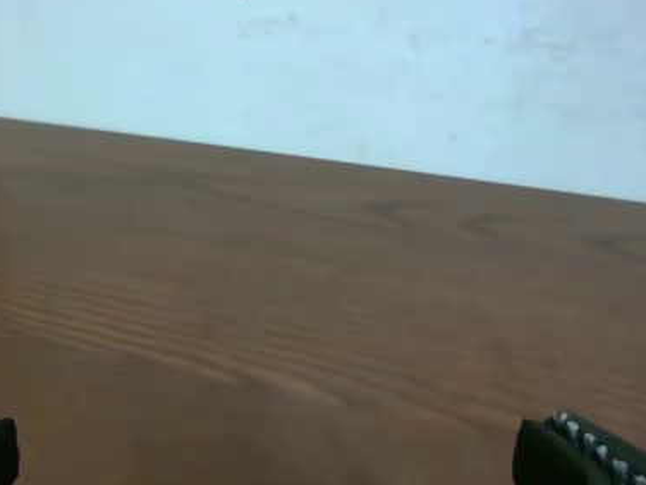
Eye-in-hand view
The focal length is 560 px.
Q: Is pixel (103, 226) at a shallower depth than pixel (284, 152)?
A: Yep
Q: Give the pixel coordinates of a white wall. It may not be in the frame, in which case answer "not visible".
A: (404, 42)
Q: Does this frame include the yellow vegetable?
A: Nope
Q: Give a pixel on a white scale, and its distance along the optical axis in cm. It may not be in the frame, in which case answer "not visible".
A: not visible
